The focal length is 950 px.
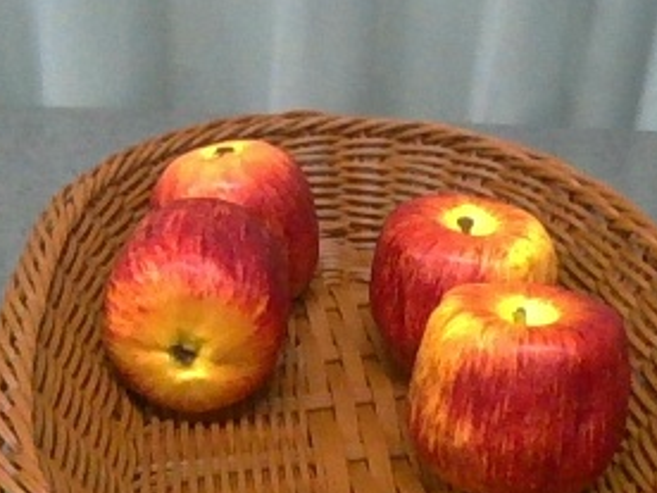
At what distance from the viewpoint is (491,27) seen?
65.8 cm

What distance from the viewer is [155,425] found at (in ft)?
1.073

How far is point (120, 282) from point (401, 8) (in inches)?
16.73

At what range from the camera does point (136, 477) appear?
0.991 ft

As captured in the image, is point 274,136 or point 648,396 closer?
point 648,396

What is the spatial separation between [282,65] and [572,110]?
8.62 inches

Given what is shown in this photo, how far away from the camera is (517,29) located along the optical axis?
660 millimetres

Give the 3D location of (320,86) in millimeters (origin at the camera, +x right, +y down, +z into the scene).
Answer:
(-7, -111, 675)

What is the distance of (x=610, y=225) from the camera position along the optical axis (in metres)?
0.388

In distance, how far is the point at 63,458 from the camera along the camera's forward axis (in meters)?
0.265

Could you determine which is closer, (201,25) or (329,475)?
(329,475)

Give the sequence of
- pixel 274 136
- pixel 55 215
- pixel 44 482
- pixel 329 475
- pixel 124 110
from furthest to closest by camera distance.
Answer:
1. pixel 124 110
2. pixel 274 136
3. pixel 55 215
4. pixel 329 475
5. pixel 44 482

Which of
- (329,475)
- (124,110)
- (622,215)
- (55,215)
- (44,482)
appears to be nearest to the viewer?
(44,482)

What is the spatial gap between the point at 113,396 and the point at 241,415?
47 mm

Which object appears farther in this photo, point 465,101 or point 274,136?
point 465,101

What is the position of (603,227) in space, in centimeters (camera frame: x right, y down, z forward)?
(11.0, -0.7, 39.0)

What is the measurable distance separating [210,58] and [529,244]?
40.5cm

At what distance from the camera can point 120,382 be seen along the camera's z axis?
1.081 feet

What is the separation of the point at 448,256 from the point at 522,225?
3.6cm

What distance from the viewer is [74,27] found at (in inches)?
25.42

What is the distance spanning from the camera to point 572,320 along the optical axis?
28.6 cm

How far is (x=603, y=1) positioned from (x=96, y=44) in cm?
35.2

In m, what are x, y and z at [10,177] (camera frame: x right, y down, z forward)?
(-0.185, -0.040, 0.546)
